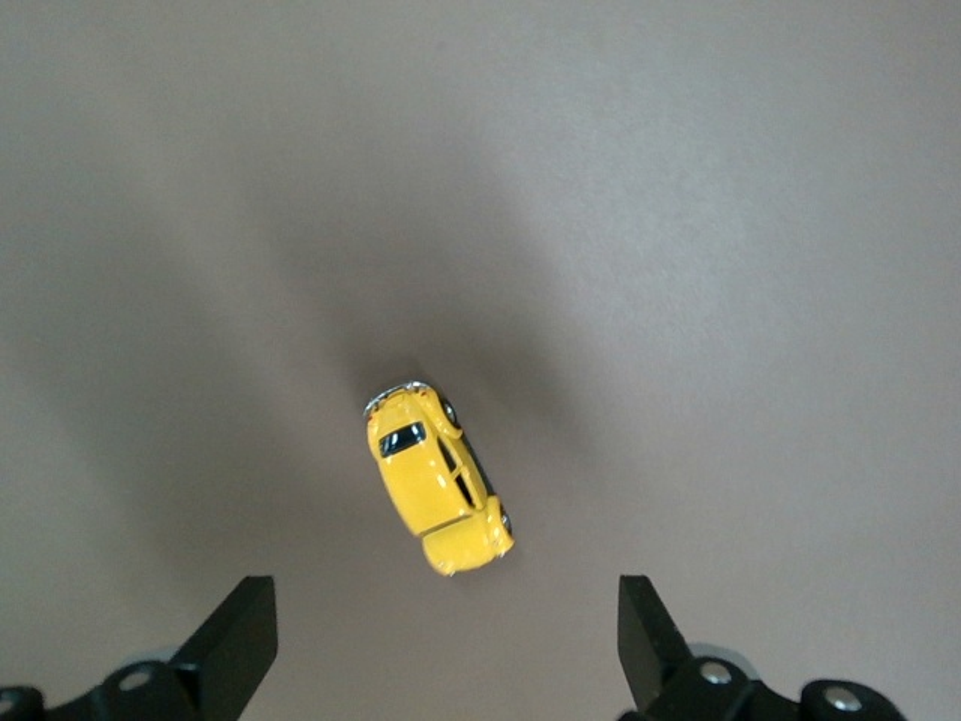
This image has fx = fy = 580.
range to the yellow beetle car at [445, 499] from gripper tips	5 inches
